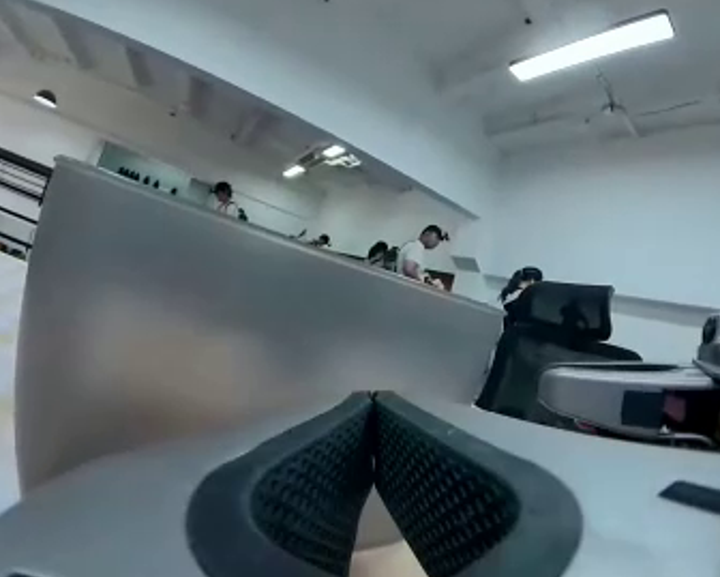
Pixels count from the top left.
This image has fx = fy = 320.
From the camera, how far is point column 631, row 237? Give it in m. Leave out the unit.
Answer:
2.84
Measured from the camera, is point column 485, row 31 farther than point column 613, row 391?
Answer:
Yes.
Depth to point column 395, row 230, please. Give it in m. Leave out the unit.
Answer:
5.51
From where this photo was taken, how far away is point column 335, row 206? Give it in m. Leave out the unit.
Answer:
6.53
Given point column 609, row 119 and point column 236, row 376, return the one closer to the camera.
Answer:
point column 236, row 376
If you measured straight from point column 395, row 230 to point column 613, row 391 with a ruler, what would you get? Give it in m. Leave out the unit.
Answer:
5.47
